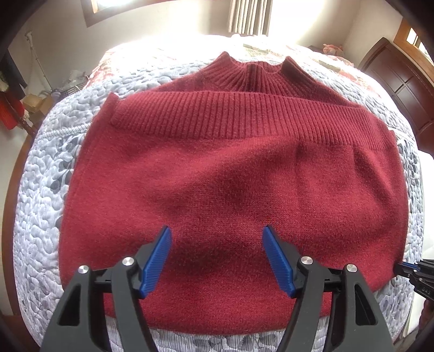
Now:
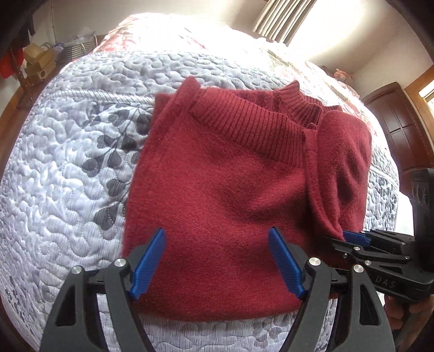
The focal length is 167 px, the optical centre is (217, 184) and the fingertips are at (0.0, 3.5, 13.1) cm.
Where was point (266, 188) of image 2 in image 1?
[180, 171]
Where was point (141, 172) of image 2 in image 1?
[72, 181]
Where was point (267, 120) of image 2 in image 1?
[184, 102]
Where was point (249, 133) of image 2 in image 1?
[162, 121]
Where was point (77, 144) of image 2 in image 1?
[48, 172]
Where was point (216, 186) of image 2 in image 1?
[128, 181]
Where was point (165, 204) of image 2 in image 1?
[83, 203]
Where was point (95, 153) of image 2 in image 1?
[57, 176]
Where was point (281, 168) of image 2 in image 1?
[203, 145]
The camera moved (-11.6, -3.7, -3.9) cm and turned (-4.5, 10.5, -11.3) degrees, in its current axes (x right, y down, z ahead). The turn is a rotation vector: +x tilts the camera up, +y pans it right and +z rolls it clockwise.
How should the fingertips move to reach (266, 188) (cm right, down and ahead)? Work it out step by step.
Match in image 1: (180, 171)
Lens distortion: small
Corrected for the turn = (180, 171) rotated by (4.5, -10.5, 11.3) degrees = (151, 146)
Shift in x = 151 - 266 = -115 px
Pixels from centre = 151 - 217 = -66 px
Depth = (focal length * move right - pixels from centre * move ahead) / shift = (167 * (-11.6) - (-66) * (-3.9)) / (-115) = (-1937.2 - 257.4) / (-115) = -2194.6 / (-115) = 19.1 cm
Right of the camera ≈ 5.8 cm
Down from the camera ≈ 0.5 cm
From the fingertips = (right, down, depth) - fingertips = (5.8, 0.5, 19.1) - (0.0, 3.5, 13.1) = (5.8, -3.0, 6.0) cm
If I closed now, would that point be between the fingertips? no
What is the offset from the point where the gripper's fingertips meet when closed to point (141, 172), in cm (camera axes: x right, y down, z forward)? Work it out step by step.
Match in image 1: (72, 181)
Lens distortion: too large to triangulate
Estimated depth ≈ 14.5 cm
Right of the camera ≈ -7.1 cm
Down from the camera ≈ -1.1 cm
From the fingertips = (right, down, depth) - fingertips = (-7.1, -1.1, 14.5) - (0.0, 3.5, 13.1) = (-7.1, -4.6, 1.4) cm
If I closed now, would that point be between the fingertips? no
